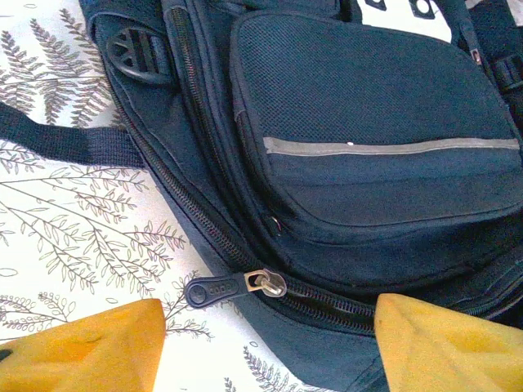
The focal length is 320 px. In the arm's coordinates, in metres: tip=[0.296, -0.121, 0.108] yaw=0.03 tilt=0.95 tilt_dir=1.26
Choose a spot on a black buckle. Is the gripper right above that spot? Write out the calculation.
Black buckle: pixel (136, 51)
Going straight down, the gripper lands at: (197, 324)
Gap right in the image ~ -0.053 m
Gap up in the image ~ 0.132 m
Image right, in the arm's axes = (cos(yaw), sin(yaw)) = (cos(0.03), sin(0.03)) = (1.000, 0.030)
Image up, in the arm's axes = (-sin(yaw), cos(yaw)) = (-0.030, 1.000)
Move = gap right * image right + gap up * image up = -0.053 * (1.000, 0.030) + 0.132 * (-0.030, 1.000) = (-0.057, 0.130) m
New position = tip + move = (0.296, -0.121) + (-0.057, 0.130) = (0.239, 0.009) m
Length of the move = sqrt((-0.057)**2 + 0.130**2) = 0.142 m
Lined up (within 0.02 m)? 0.142 >= 0.02, so no
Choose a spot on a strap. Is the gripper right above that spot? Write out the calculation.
Strap: pixel (93, 146)
Going straight down, the gripper lands at: (197, 324)
Gap right in the image ~ -0.067 m
Gap up in the image ~ 0.090 m
Image right, in the arm's axes = (cos(yaw), sin(yaw)) = (cos(0.03), sin(0.03)) = (1.000, 0.030)
Image up, in the arm's axes = (-sin(yaw), cos(yaw)) = (-0.030, 1.000)
Move = gap right * image right + gap up * image up = -0.067 * (1.000, 0.030) + 0.090 * (-0.030, 1.000) = (-0.070, 0.088) m
New position = tip + move = (0.296, -0.121) + (-0.070, 0.088) = (0.226, -0.033) m
Length of the move = sqrt((-0.070)**2 + 0.088**2) = 0.112 m
Lined up (within 0.02 m)? 0.112 >= 0.02, so no
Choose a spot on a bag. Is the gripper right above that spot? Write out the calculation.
Bag: pixel (331, 155)
Going straight down, the gripper lands at: (197, 324)
Gap right in the image ~ 0.054 m
Gap up in the image ~ 0.083 m
Image right, in the arm's axes = (cos(yaw), sin(yaw)) = (cos(0.03), sin(0.03)) = (1.000, 0.030)
Image up, in the arm's axes = (-sin(yaw), cos(yaw)) = (-0.030, 1.000)
Move = gap right * image right + gap up * image up = 0.054 * (1.000, 0.030) + 0.083 * (-0.030, 1.000) = (0.052, 0.085) m
New position = tip + move = (0.296, -0.121) + (0.052, 0.085) = (0.348, -0.036) m
Length of the move = sqrt(0.052**2 + 0.085**2) = 0.100 m
Lined up (within 0.02 m)? 0.100 >= 0.02, so no
